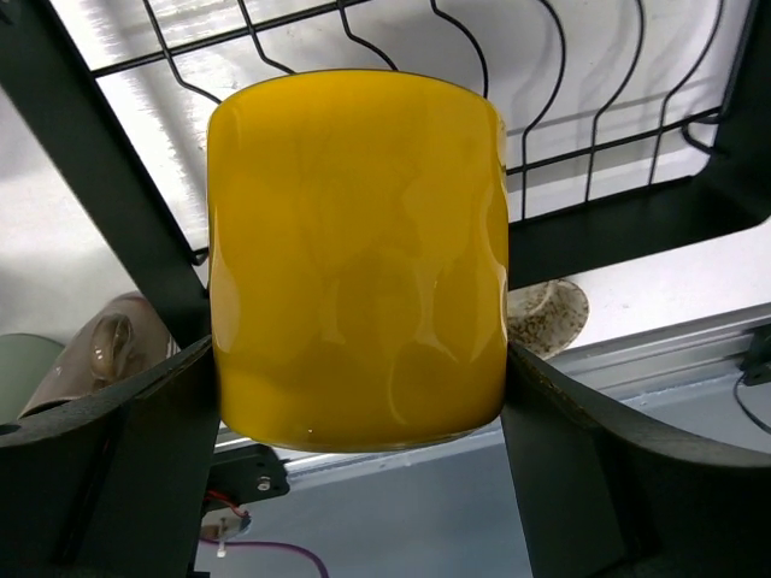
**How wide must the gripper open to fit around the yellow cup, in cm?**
around 7.4cm

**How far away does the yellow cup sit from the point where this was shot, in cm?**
around 10.1cm

